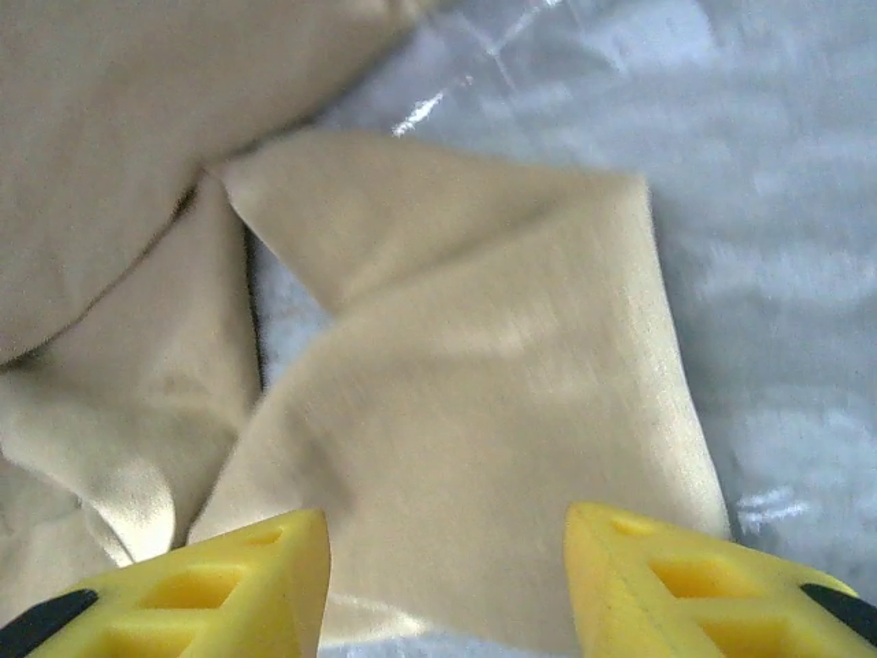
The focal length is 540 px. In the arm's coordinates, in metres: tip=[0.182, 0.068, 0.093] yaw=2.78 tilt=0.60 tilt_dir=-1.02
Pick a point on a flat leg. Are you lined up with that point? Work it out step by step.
Flat leg: at (466, 383)
Spot straight below the gripper: (568, 422)
Error right in the image ~ -0.033 m
Error up in the image ~ 0.010 m
Image right, in the arm's axes = (cos(yaw), sin(yaw)) = (cos(2.78), sin(2.78)) = (-0.935, 0.354)
Image up, in the arm's axes = (-sin(yaw), cos(yaw)) = (-0.354, -0.935)
Move = error right * image right + error up * image up = -0.033 * (-0.935, 0.354) + 0.010 * (-0.354, -0.935) = (0.027, -0.021) m
Goal = tip + move = (0.182, 0.068) + (0.027, -0.021) = (0.209, 0.047) m
Length of the move = sqrt(0.027**2 + (-0.021)**2) = 0.034 m
Lined up (within 0.02 m)? 0.034 >= 0.02, so no
